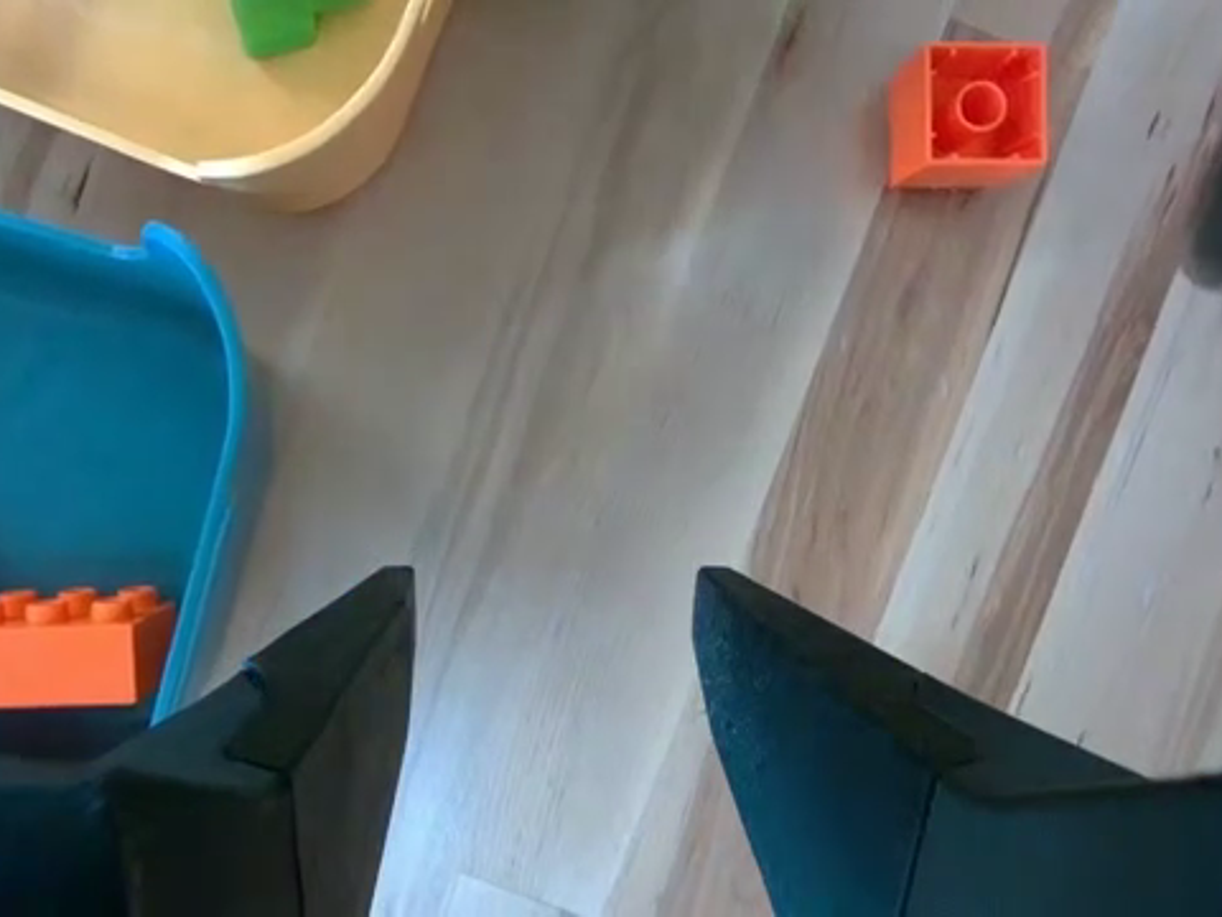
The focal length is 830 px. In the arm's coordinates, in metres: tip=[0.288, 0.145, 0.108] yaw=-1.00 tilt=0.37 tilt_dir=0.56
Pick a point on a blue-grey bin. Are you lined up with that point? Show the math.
Blue-grey bin: at (6, 459)
Where the gripper would land: (528, 544)
Gap right in the image ≈ -0.145 m
Gap up in the image ≈ 0.024 m
Image right, in the arm's axes = (cos(yaw), sin(yaw)) = (cos(-1.00), sin(-1.00)) = (0.540, -0.841)
Image up, in the arm's axes = (-sin(yaw), cos(yaw)) = (0.841, 0.540)
Move = gap right × image right + gap up × image up = -0.145 × (0.540, -0.841) + 0.024 × (0.841, 0.540) = (-0.058, 0.135) m
Target = tip + move = (0.288, 0.145) + (-0.058, 0.135) = (0.230, 0.280) m
Length of the move = √((-0.058)² + 0.135²) = 0.147 m
Lined up (within 0.02 m)? 0.147 ≥ 0.02, so no
